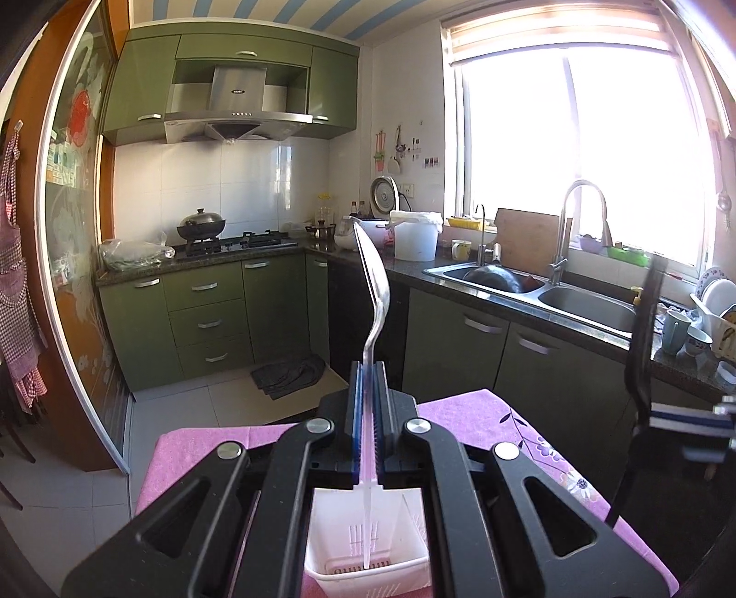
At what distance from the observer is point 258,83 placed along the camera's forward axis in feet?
4.449

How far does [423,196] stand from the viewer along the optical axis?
1.564 meters

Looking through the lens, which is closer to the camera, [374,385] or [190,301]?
[374,385]

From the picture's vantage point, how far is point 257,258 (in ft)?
5.001

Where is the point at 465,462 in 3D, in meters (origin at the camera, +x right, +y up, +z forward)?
(0.027, -0.042, 0.063)

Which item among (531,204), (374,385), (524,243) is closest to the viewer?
(374,385)

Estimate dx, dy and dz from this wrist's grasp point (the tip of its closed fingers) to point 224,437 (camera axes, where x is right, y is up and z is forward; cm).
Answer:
(-21.3, -17.1, 22.5)

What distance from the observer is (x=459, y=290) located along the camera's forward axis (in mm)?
822

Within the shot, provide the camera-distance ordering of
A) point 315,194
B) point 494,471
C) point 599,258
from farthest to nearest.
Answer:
1. point 315,194
2. point 599,258
3. point 494,471

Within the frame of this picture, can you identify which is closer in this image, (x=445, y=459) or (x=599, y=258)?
(x=445, y=459)

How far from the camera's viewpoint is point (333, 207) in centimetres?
216.2

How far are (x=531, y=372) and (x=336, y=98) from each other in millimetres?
2019

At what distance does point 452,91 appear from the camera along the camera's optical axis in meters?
1.267

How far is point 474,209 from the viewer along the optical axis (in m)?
1.463

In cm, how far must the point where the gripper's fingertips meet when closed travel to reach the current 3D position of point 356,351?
130.9

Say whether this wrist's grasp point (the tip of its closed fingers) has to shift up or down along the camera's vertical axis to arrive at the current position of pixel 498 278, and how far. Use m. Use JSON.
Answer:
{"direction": "up", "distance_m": 0.116}

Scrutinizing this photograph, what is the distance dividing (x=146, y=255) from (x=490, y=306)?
1.650 metres

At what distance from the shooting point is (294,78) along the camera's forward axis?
1.571 m

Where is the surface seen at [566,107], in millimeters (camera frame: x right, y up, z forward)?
(951, 916, 840)

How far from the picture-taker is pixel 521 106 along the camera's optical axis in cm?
104.3

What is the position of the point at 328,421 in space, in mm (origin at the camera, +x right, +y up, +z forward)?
(-11, -37, 81)

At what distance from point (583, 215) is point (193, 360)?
2177mm

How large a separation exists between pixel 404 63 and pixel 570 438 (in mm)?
2151

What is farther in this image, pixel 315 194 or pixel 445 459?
pixel 315 194

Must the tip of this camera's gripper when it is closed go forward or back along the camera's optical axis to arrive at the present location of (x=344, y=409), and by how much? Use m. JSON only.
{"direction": "back", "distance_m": 0.040}

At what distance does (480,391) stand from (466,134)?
1.489 m

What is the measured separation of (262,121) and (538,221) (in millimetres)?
1623
